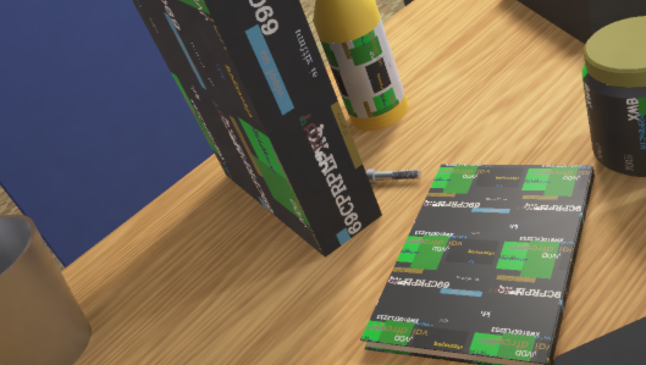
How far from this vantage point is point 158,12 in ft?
1.810

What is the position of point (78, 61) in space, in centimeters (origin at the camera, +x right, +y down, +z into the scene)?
(-54.3, -27.2, 167.4)

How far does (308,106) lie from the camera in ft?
1.657

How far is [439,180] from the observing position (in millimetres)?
575

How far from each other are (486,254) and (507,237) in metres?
0.021

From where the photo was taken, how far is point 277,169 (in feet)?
1.728

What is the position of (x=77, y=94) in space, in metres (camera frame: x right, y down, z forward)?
(-0.551, -0.200, 1.692)

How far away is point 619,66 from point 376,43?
0.233 metres

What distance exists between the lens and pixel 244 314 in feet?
1.796

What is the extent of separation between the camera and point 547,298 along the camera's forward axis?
44.5 centimetres

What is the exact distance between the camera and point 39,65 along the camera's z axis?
5.320ft

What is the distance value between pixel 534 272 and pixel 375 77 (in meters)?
0.258

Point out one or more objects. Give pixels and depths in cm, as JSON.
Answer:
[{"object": "bolt", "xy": [392, 175], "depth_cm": 60.4}]

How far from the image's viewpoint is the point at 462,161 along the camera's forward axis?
60.0cm
